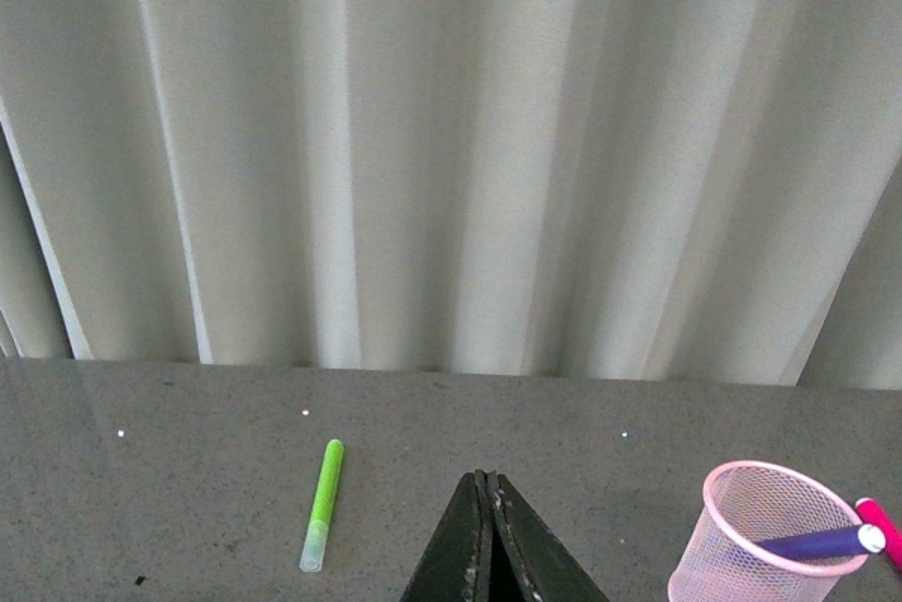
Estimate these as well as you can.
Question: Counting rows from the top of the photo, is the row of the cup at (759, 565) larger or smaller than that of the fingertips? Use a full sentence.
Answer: The row number is larger for the cup at (759, 565).

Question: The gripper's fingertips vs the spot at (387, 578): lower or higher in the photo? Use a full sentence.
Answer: The gripper's fingertips are higher in the photo.

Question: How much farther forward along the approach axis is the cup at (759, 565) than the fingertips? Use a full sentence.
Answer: Along where the gripper points, the separation between its tips and the cup at (759, 565) is 15.2 centimetres.

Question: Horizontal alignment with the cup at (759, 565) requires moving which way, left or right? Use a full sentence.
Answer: Aligning the TCP with the cup at (759, 565) requires a shift to the right.

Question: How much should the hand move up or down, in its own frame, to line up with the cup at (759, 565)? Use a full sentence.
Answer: The TCP, moving up or down in the gripper frame to center on the cup at (759, 565), needs to go 18.7 centimetres down.

